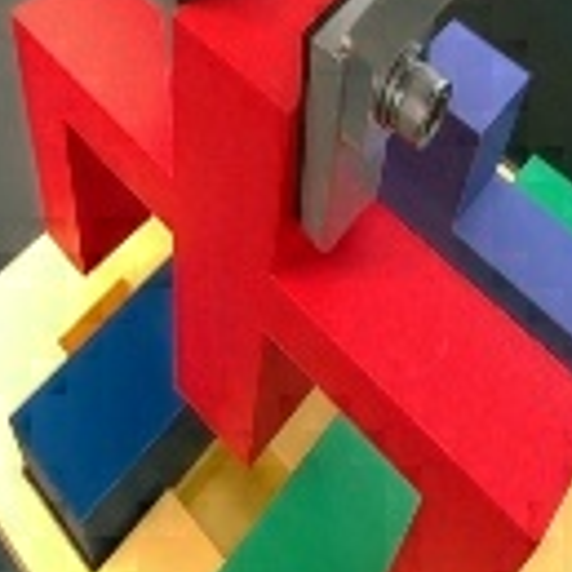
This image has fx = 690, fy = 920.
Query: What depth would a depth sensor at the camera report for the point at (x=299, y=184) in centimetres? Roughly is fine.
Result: 14
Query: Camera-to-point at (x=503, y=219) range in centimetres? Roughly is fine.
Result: 24
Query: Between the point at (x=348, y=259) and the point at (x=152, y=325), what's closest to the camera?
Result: point at (x=348, y=259)
